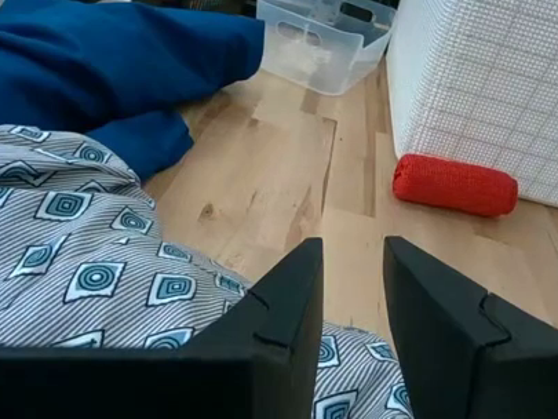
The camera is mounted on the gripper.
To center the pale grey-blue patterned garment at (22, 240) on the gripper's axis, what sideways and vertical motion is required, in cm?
12.1 centimeters left / 2.5 centimeters down
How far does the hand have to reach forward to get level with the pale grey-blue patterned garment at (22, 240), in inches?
2.0 inches
